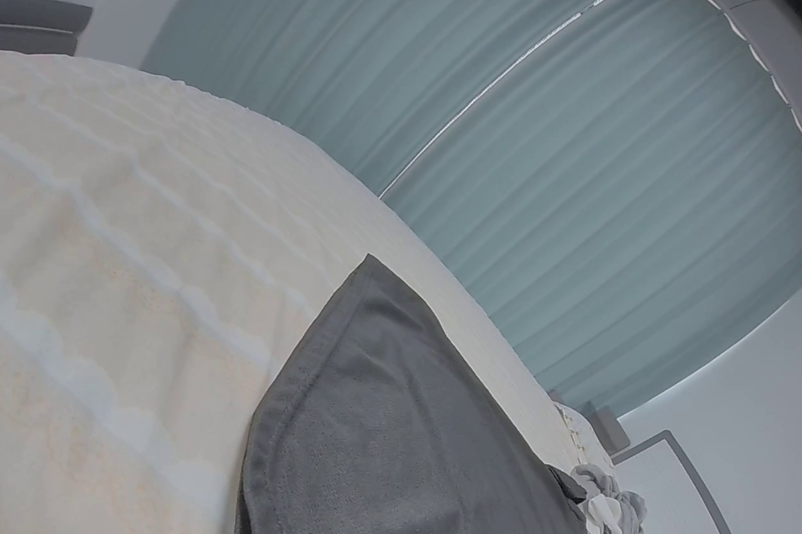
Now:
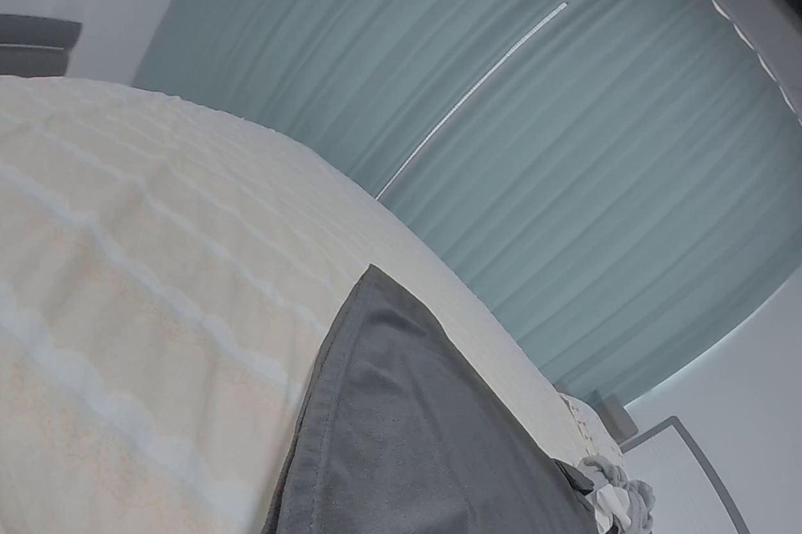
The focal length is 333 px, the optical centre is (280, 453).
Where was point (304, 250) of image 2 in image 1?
[300, 234]
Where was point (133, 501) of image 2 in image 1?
[83, 476]
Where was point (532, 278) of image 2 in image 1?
[531, 285]
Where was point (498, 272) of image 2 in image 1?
[497, 277]
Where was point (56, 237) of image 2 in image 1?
[34, 200]
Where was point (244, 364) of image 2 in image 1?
[223, 338]
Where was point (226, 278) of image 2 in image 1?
[212, 252]
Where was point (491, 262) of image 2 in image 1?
[490, 267]
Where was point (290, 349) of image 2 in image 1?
[276, 328]
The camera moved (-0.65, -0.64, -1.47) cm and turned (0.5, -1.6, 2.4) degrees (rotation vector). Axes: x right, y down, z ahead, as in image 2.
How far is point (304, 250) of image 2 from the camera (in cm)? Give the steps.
Same point in image 1: (300, 234)
Lens distortion: too large to triangulate
Estimated depth ≈ 30.1 cm
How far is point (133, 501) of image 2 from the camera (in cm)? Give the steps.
Same point in image 1: (83, 476)
Lens distortion: too large to triangulate
Estimated depth ≈ 11.1 cm
